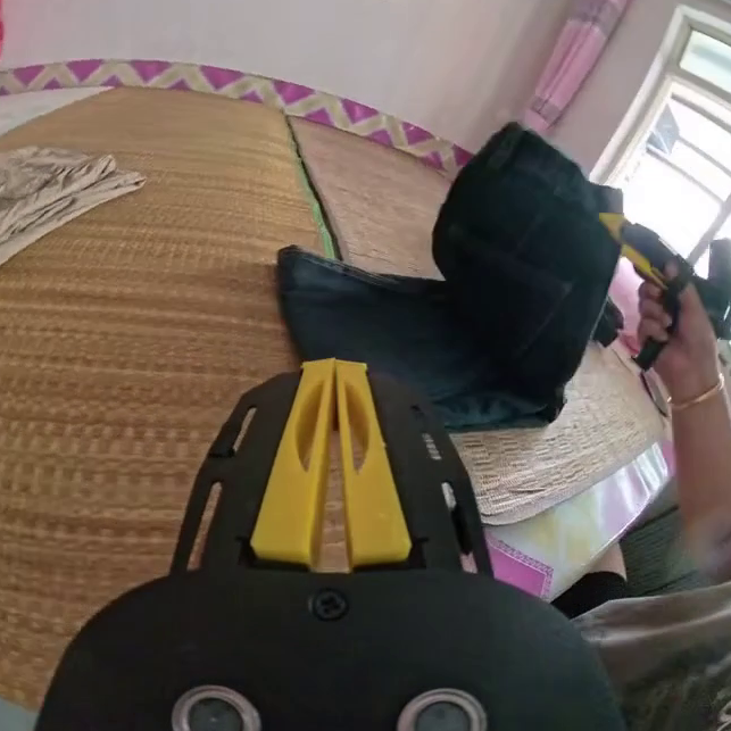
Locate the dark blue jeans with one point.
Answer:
[517, 258]

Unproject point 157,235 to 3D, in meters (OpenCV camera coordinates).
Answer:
(-0.300, -0.189, 0.381)

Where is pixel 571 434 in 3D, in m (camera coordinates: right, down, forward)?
(0.365, 0.122, 0.498)

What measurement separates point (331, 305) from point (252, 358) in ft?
0.47

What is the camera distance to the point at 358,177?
0.99 metres

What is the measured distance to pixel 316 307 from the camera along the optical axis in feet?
1.33

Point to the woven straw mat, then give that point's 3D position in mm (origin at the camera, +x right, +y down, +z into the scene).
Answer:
(74, 395), at (-256, 28, 209)

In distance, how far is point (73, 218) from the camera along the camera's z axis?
0.33m

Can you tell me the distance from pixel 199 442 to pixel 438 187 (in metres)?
1.65

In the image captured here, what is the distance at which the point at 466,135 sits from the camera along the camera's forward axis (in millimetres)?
1905

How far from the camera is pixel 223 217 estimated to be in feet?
1.56

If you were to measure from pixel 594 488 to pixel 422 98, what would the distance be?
7.476 feet

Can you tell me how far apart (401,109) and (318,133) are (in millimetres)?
775

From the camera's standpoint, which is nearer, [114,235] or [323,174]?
[114,235]

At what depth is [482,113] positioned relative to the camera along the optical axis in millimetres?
1771

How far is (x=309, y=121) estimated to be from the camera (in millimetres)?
1546

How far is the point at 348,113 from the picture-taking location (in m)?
1.63

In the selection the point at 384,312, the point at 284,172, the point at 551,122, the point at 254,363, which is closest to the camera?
the point at 254,363

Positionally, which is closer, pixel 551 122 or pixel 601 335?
pixel 601 335
